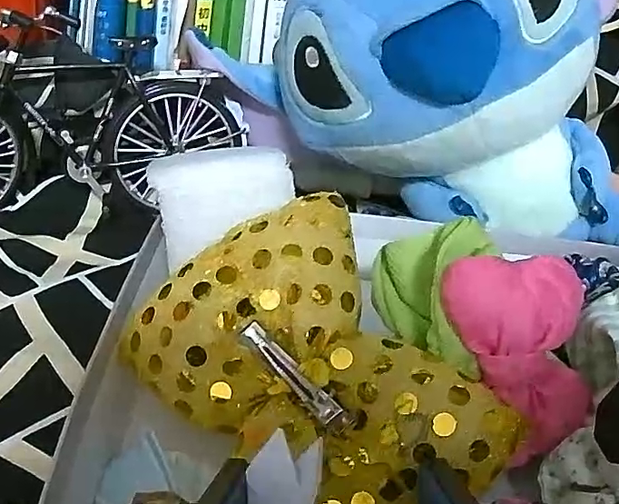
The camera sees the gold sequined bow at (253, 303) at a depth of 19.5 cm.
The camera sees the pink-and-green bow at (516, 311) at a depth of 17.9 cm.
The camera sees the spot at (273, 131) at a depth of 33.3 cm.
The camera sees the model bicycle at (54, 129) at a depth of 32.8 cm.
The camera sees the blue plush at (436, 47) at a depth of 24.5 cm.
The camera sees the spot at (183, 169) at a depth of 25.1 cm.
